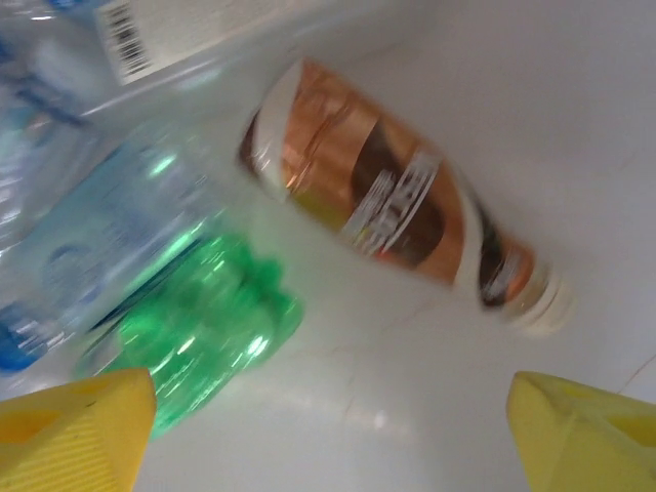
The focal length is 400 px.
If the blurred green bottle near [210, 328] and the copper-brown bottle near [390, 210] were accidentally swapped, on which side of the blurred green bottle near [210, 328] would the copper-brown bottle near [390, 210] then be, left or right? left
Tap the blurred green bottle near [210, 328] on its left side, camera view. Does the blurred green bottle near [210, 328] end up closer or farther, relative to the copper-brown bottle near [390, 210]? closer
